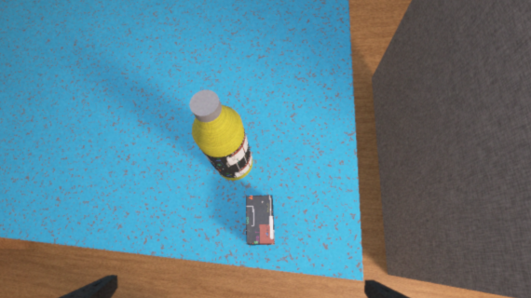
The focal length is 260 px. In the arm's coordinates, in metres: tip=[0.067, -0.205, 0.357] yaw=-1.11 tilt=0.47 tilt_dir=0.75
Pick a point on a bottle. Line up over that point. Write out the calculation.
Bottle: pixel (221, 136)
Going straight down, the gripper lands at: (268, 263)
Gap right in the picture ≈ -0.042 m
Gap up in the picture ≈ 0.132 m
Picture right, in the arm's axes = (cos(yaw), sin(yaw)) = (cos(-1.11), sin(-1.11)) = (0.445, -0.896)
Picture up, in the arm's axes = (-sin(yaw), cos(yaw)) = (0.896, 0.445)
Move = gap right × picture right + gap up × picture up = -0.042 × (0.445, -0.896) + 0.132 × (0.896, 0.445) = (0.100, 0.096) m
Target = tip + move = (0.067, -0.205) + (0.100, 0.096) = (0.167, -0.109) m
Distance to move = √(0.100² + 0.096²) = 0.139 m
Lined up to begin with (within 0.02 m)? 0.139 ≥ 0.02, so no
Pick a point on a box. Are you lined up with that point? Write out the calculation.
Box: pixel (260, 220)
Going straight down, the gripper lands at: (268, 263)
Gap right in the picture ≈ -0.007 m
Gap up in the picture ≈ 0.055 m
Picture right, in the arm's axes = (cos(yaw), sin(yaw)) = (cos(-1.11), sin(-1.11)) = (0.445, -0.896)
Picture up, in the arm's axes = (-sin(yaw), cos(yaw)) = (0.896, 0.445)
Move = gap right × picture right + gap up × picture up = -0.007 × (0.445, -0.896) + 0.055 × (0.896, 0.445) = (0.046, 0.031) m
Target = tip + move = (0.067, -0.205) + (0.046, 0.031) = (0.113, -0.174) m
Distance to move = √(0.046² + 0.031²) = 0.055 m
Lined up (within 0.02 m)? 0.055 ≥ 0.02, so no
